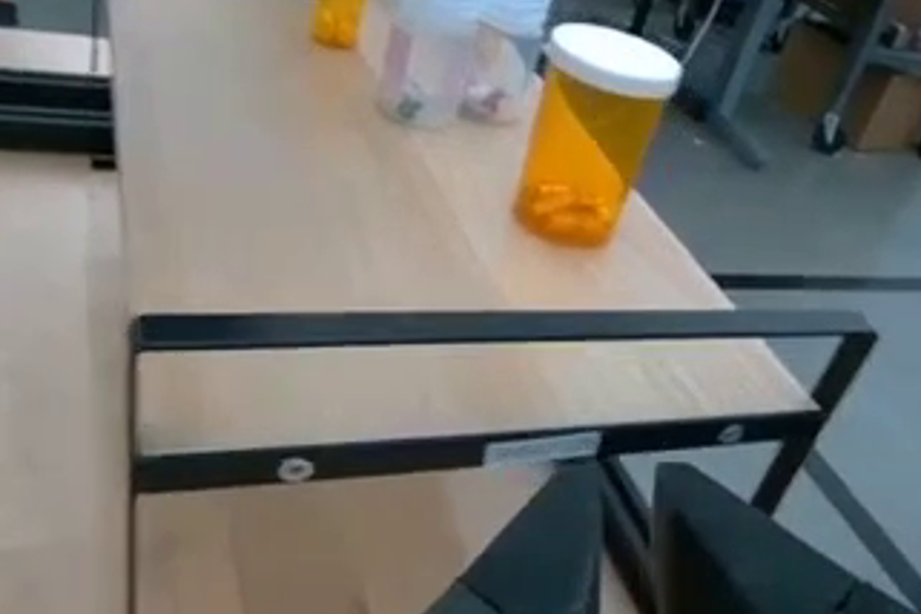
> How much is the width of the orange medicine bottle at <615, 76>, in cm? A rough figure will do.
Approx. 4 centimeters
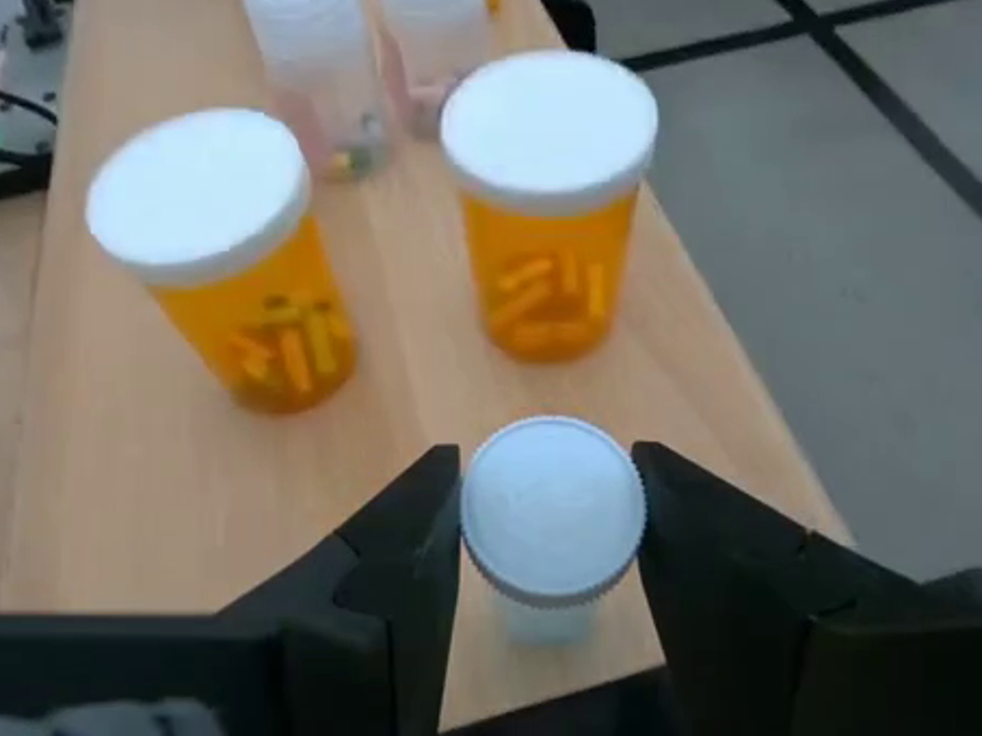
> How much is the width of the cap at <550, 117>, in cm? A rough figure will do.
Approx. 4 centimeters
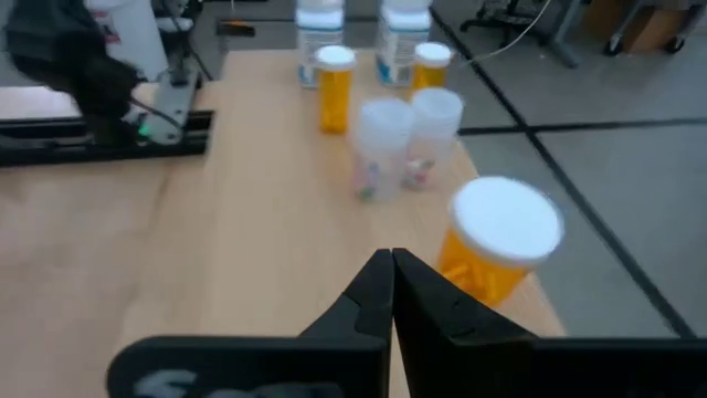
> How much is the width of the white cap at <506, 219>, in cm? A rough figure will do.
Approx. 4 centimeters
